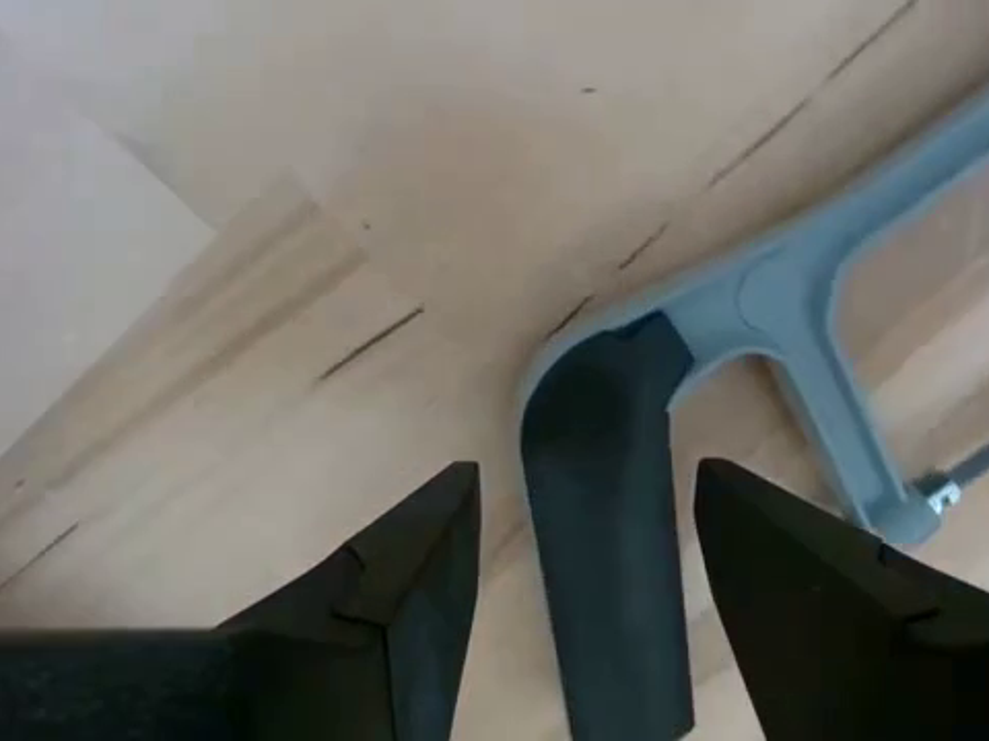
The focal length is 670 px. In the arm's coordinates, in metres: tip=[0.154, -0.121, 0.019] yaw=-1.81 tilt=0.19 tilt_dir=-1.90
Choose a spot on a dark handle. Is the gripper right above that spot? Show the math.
Dark handle: at (606, 517)
Where the gripper would land: (574, 462)
Offset right in the picture ≈ 0.006 m
Offset up in the picture ≈ -0.011 m
Picture right, in the arm's axes = (cos(yaw), sin(yaw)) = (cos(-1.81), sin(-1.81)) = (-0.237, -0.972)
Picture up, in the arm's axes = (-sin(yaw), cos(yaw)) = (0.972, -0.237)
Move = offset right × picture right + offset up × picture up = 0.006 × (-0.237, -0.972) + (-0.011) × (0.972, -0.237) = (-0.012, -0.003) m
Target = tip + move = (0.154, -0.121) + (-0.012, -0.003) = (0.142, -0.124) m
Distance to move = √((-0.012)² + (-0.003)²) = 0.012 m
Lined up (within 0.02 m)? 0.012 < 0.02, so yes
